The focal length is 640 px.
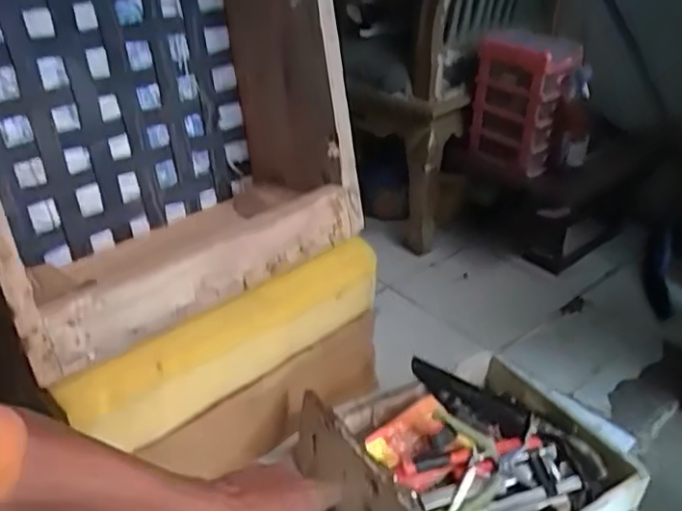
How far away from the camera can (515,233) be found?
1.461 metres

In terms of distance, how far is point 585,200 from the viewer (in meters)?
1.420

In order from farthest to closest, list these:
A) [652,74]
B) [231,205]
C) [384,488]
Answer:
[652,74]
[231,205]
[384,488]

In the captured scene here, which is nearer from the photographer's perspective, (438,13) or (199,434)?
(199,434)

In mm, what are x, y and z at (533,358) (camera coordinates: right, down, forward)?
(366, 195, 1224)

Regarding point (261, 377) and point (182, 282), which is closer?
point (182, 282)

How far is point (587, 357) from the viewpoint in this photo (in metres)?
1.229

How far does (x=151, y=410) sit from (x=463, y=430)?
441mm

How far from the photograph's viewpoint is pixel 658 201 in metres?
1.543

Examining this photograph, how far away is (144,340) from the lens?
798 millimetres

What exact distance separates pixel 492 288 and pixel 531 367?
1.052 ft

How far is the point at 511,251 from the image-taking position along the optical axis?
4.844 ft

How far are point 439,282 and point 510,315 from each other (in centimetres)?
17.8

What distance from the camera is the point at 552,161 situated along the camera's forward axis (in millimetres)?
1370

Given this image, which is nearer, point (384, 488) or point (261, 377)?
point (384, 488)

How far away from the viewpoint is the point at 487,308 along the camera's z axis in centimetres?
149.4

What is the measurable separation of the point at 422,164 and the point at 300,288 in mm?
628

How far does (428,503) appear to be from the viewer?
881 millimetres

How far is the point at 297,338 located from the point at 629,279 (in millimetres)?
876

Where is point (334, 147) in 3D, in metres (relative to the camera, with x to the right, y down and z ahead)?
(-0.009, -0.159, 0.950)

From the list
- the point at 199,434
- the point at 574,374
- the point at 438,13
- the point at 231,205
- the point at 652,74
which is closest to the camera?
the point at 199,434

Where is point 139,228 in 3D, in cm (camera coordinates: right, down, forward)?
(-30.5, -4.0, 97.8)

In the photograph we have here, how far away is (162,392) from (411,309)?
72.1 cm
